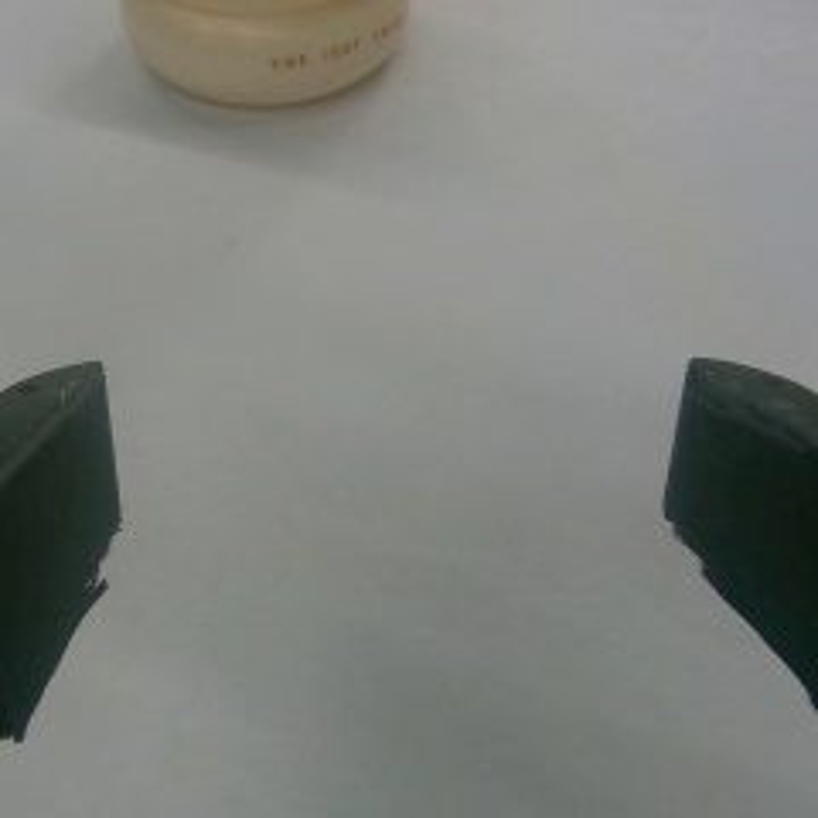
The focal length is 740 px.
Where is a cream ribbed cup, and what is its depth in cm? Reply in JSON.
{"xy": [247, 52], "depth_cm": 23.4}
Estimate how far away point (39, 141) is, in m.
0.249
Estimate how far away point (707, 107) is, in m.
0.257
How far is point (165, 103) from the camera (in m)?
0.259
